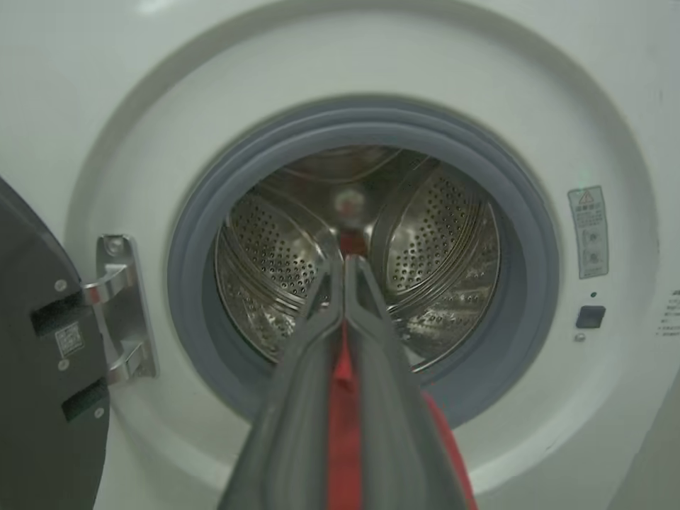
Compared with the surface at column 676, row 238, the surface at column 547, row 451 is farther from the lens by 9.3 centimetres.
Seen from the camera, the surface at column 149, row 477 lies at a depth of 37.2 centimetres.
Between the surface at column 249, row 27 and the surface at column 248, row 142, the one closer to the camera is the surface at column 249, row 27.
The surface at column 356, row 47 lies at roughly 22.9 centimetres from the camera.
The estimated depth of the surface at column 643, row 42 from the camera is 20.8 centimetres.
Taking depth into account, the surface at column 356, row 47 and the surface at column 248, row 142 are 10.0 centimetres apart.
